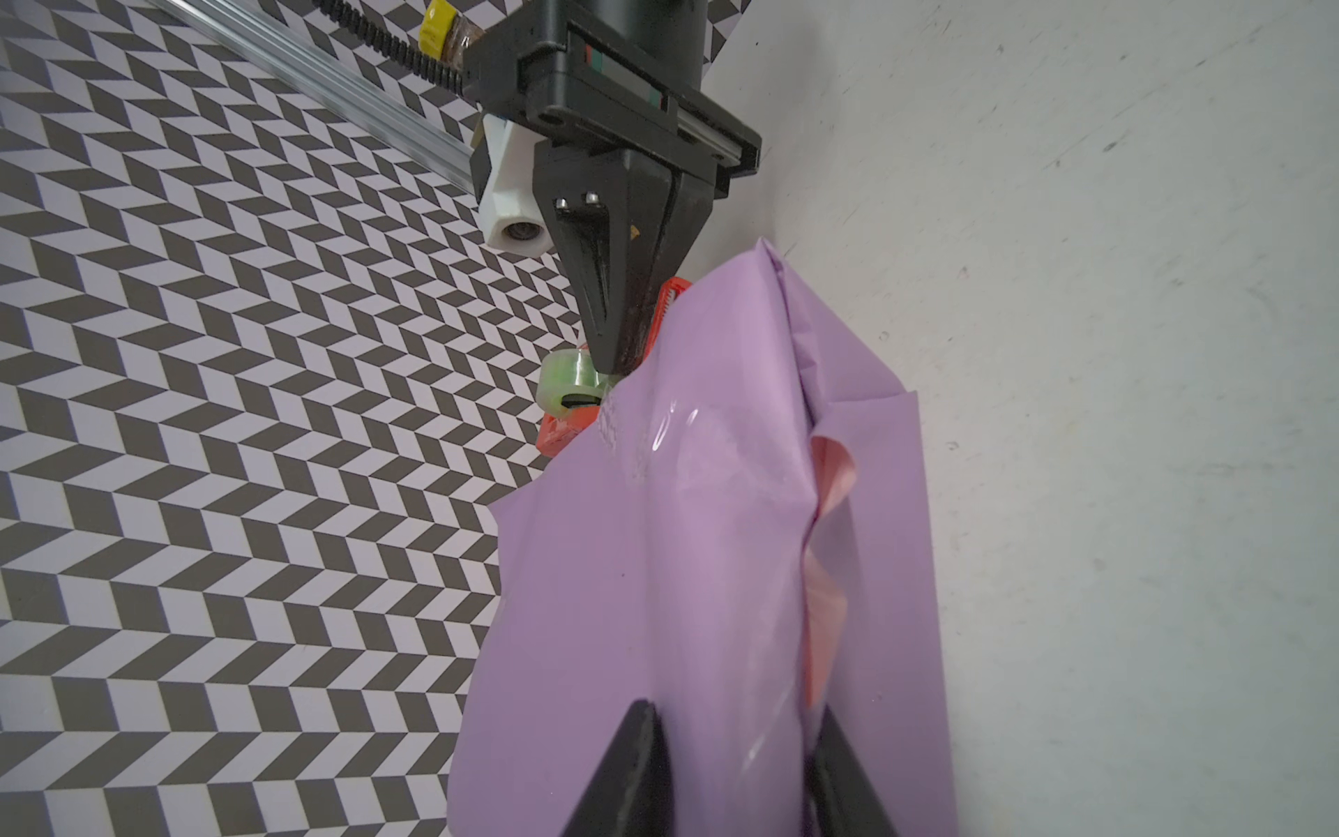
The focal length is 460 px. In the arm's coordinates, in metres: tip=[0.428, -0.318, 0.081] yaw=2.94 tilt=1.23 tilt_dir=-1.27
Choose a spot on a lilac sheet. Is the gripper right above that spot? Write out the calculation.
Lilac sheet: pixel (662, 527)
Going straight down, the gripper lands at: (904, 712)
Gap right in the picture ≈ 0.003 m
Gap up in the picture ≈ 0.032 m
Picture right, in the arm's axes = (cos(yaw), sin(yaw)) = (cos(2.94), sin(2.94)) = (-0.980, 0.200)
Picture up, in the arm's axes = (-sin(yaw), cos(yaw)) = (-0.200, -0.980)
Move = gap right · picture right + gap up · picture up = 0.003 · (-0.980, 0.200) + 0.032 · (-0.200, -0.980) = (-0.009, -0.031) m
Target = tip + move = (0.428, -0.318) + (-0.009, -0.031) = (0.419, -0.349) m
Distance to move = √((-0.009)² + (-0.031)²) = 0.032 m
Lined up (within 0.02 m)? 0.032 ≥ 0.02, so no
